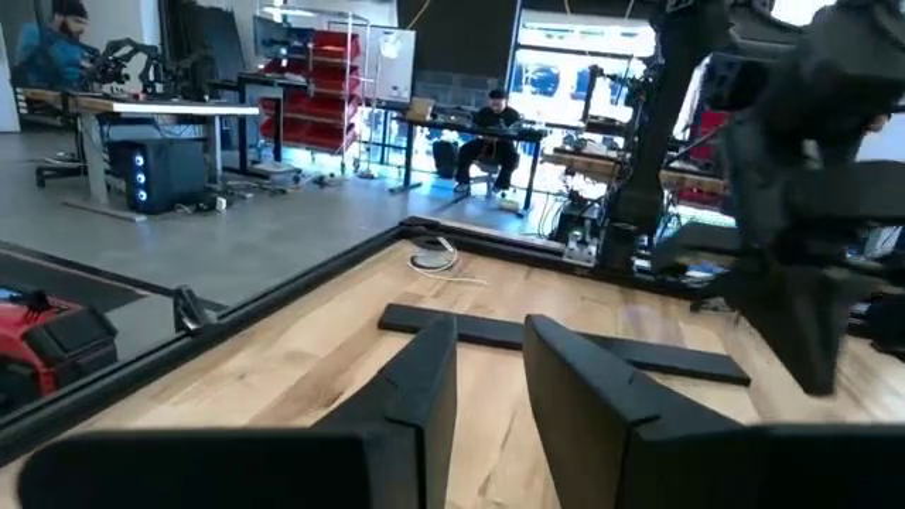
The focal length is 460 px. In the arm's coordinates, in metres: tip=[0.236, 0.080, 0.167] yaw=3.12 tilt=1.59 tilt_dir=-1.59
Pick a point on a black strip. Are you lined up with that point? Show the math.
Black strip: at (665, 359)
Spot straight below the gripper: below the picture
Error right in the picture ≈ 0.235 m
Error up in the picture ≈ 0.333 m
Picture right, in the arm's axes = (cos(yaw), sin(yaw)) = (cos(3.12), sin(3.12)) = (-1.000, 0.022)
Picture up, in the arm's axes = (-sin(yaw), cos(yaw)) = (-0.022, -1.000)
Move = error right * picture right + error up * picture up = 0.235 * (-1.000, 0.022) + 0.333 * (-0.022, -1.000) = (-0.242, -0.328) m
Goal = tip + move = (0.236, 0.080) + (-0.242, -0.328) = (-0.006, -0.248) m
Length of the move = sqrt((-0.242)^2 + (-0.328)^2) = 0.408 m
Lined up (within 0.02 m)? 0.408 >= 0.02, so no
